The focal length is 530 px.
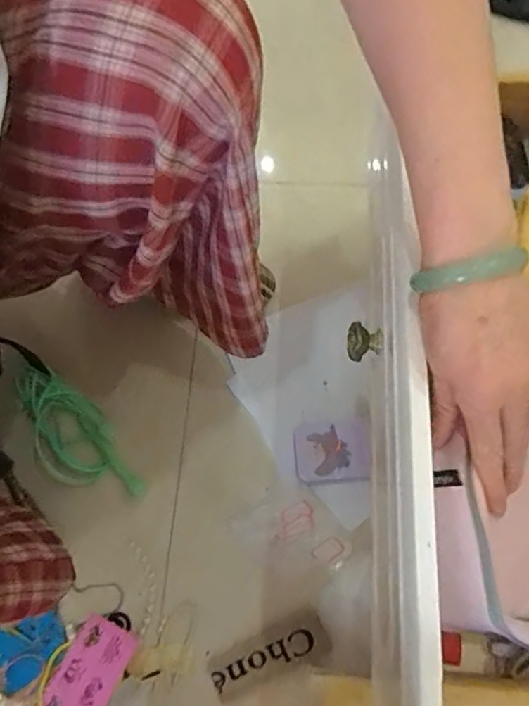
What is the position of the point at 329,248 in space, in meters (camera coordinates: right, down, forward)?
(0.085, -0.134, 0.693)

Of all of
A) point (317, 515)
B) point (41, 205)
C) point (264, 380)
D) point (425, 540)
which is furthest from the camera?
point (264, 380)

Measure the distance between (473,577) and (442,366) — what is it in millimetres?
126

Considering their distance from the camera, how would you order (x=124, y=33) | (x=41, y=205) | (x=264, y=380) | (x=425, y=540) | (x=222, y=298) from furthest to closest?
(x=264, y=380)
(x=222, y=298)
(x=41, y=205)
(x=425, y=540)
(x=124, y=33)

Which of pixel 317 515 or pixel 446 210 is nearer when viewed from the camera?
pixel 446 210

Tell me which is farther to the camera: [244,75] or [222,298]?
[222,298]

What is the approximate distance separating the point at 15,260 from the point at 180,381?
0.26m

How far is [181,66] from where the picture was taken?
25.7cm

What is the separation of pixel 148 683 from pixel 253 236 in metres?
0.44

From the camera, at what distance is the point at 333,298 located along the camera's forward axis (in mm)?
669

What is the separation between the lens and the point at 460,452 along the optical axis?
0.33 meters

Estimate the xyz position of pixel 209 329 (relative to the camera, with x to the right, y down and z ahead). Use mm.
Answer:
(-55, -23, 531)

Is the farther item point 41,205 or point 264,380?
point 264,380

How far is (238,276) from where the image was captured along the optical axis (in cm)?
40.9

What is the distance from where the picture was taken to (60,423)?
59.1 cm

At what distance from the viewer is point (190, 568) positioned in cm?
54.8

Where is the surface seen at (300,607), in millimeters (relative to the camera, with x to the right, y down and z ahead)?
(36, 256, 518)

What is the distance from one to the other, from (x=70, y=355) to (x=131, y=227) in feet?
1.11

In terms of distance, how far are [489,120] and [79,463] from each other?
494 mm

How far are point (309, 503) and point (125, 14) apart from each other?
0.47 meters

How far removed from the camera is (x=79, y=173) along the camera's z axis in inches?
11.97

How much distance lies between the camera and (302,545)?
549 mm

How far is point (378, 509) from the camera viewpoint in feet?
1.41
